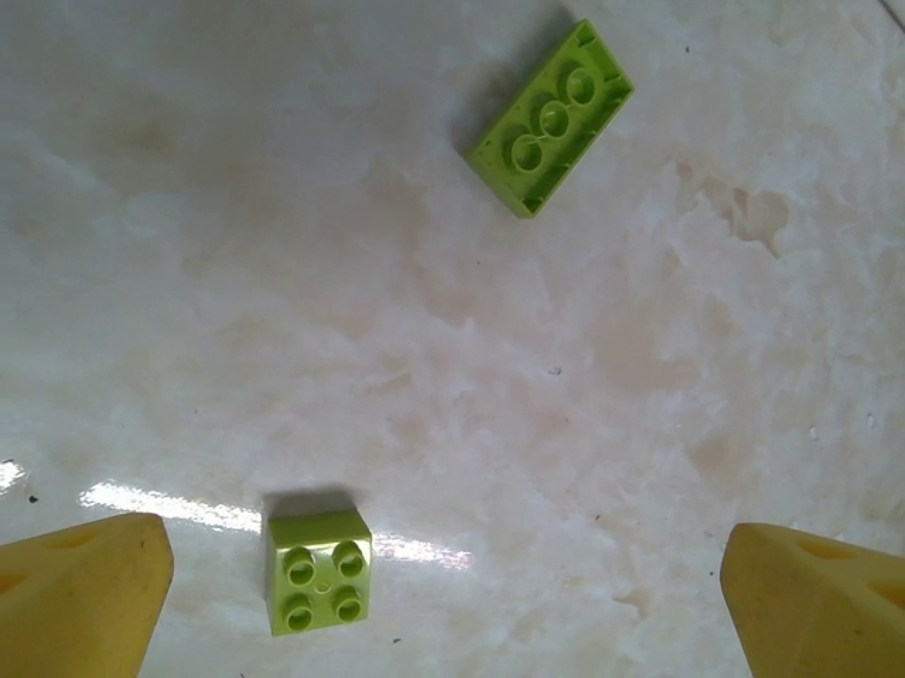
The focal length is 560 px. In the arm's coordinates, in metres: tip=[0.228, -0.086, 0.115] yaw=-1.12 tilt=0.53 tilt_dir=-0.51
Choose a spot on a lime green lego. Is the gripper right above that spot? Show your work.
Lime green lego: pixel (532, 147)
Spot straight below the gripper: (313, 399)
Gap right in the picture ≈ 0.076 m
Gap up in the picture ≈ 0.086 m
Picture right, in the arm's axes = (cos(yaw), sin(yaw)) = (cos(-1.12), sin(-1.12)) = (0.436, -0.900)
Picture up, in the arm's axes = (-sin(yaw), cos(yaw)) = (0.900, 0.436)
Move = gap right · picture right + gap up · picture up = 0.076 · (0.436, -0.900) + 0.086 · (0.900, 0.436) = (0.111, -0.031) m
Goal = tip + move = (0.228, -0.086) + (0.111, -0.031) = (0.339, -0.117) m
Length of the move = √(0.111² + (-0.031)²) = 0.115 m
Lined up (within 0.02 m)? 0.115 ≥ 0.02, so no
